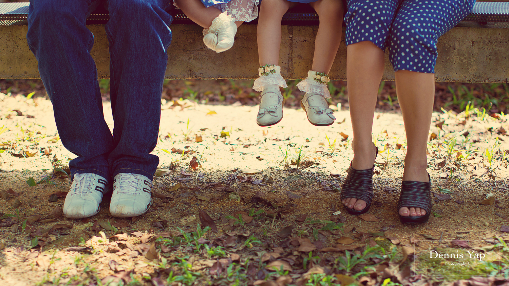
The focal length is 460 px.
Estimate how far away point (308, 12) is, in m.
1.29
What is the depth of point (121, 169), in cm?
117.1
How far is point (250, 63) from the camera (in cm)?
141.3
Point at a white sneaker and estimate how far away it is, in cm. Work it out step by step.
Position in the image: (85, 195)
Opposite edges: (68, 217), (99, 176)
Size in the image = √((99 − 68)² + (217 − 176)²) = 51 px
Real size ≈ 13.0 cm
Distance = focal length × real size ÷ size in the image = 460 × 13.0 ÷ 51 = 117.3 cm
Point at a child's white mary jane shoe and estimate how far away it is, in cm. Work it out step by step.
Position in the image: (317, 109)
Opposite edges: (304, 94), (330, 124)
Size in the image = √((330 − 304)² + (124 − 94)²) = 40 px
Real size ≈ 10.8 cm
Distance = focal length × real size ÷ size in the image = 460 × 10.8 ÷ 40 = 124.2 cm
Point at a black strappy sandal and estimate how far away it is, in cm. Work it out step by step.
Position in the image: (359, 187)
Opposite edges: (353, 214), (376, 147)
Size in the image = √((376 − 353)² + (214 − 147)²) = 71 px
Real size ≈ 18.1 cm
Distance = focal length × real size ÷ size in the image = 460 × 18.1 ÷ 71 = 117.3 cm
